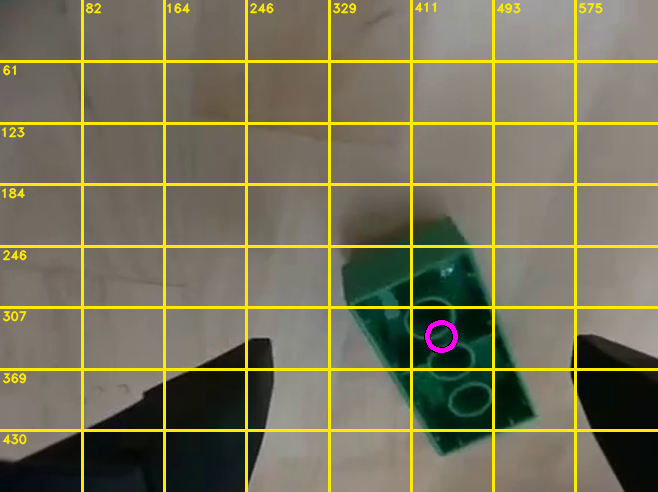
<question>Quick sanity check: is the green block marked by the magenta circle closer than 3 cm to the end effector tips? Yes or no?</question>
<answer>Yes</answer>
